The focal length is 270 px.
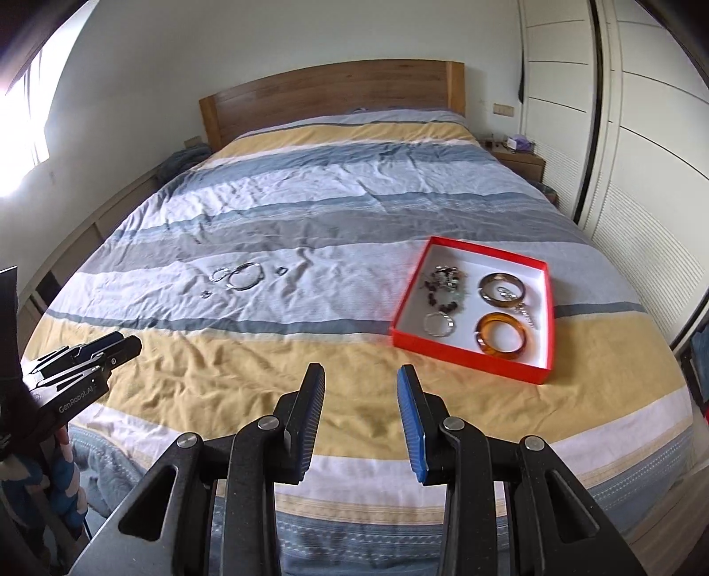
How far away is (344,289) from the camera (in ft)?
1.379

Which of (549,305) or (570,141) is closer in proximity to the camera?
(549,305)

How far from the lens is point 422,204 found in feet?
2.013

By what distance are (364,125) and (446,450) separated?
157.1 cm

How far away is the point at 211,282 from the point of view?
1.547 feet

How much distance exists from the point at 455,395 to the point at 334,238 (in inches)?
14.72

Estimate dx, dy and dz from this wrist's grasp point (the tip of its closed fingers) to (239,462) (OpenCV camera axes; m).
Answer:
(-0.032, 0.004, -0.074)

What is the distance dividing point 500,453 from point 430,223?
529 millimetres

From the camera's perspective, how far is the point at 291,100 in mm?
1421

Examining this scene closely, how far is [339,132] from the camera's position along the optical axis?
4.117ft

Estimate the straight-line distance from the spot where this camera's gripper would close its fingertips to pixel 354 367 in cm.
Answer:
19.8

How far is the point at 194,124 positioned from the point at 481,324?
7.646 feet

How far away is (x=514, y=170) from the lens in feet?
4.603

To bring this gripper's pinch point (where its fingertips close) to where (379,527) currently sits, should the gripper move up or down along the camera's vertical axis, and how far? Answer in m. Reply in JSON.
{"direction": "down", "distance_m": 0.165}

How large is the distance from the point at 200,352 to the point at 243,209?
1.695ft

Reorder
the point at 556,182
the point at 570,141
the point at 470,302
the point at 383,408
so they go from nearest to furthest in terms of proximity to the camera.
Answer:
the point at 383,408
the point at 470,302
the point at 570,141
the point at 556,182

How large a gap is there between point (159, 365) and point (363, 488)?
0.347 metres

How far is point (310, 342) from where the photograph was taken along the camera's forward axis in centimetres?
35.6

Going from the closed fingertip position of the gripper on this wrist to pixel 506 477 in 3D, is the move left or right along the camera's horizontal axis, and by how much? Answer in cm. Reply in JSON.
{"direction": "right", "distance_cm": 3.9}

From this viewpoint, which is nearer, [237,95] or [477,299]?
[477,299]

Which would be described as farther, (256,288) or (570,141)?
(570,141)

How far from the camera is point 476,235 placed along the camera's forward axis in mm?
495

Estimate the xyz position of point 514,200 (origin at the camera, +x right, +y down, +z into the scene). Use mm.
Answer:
(418, -278, 625)

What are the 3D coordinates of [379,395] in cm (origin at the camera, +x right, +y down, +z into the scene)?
(2.1, 10.5, 29.3)

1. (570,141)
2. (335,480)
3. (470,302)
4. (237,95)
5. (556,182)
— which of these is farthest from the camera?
(237,95)

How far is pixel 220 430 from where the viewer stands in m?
0.266

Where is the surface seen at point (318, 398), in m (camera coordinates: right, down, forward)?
(-0.016, 0.036, 0.097)
